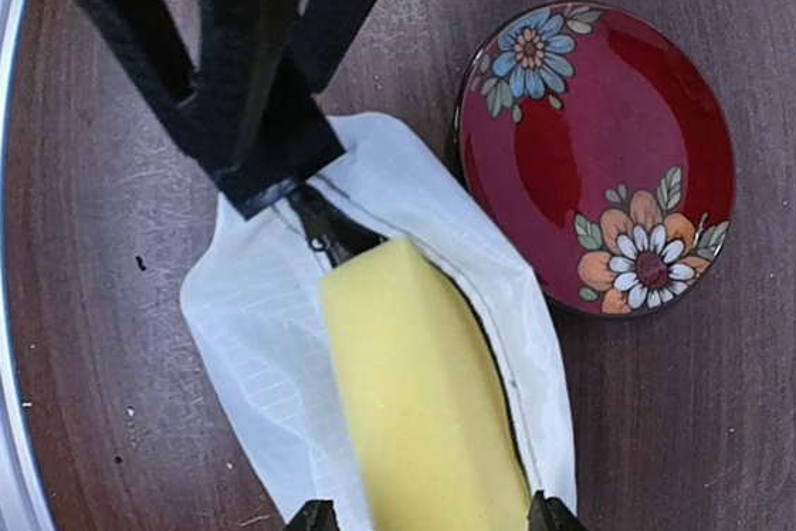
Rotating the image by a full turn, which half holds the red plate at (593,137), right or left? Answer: right
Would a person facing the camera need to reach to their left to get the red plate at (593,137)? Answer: yes
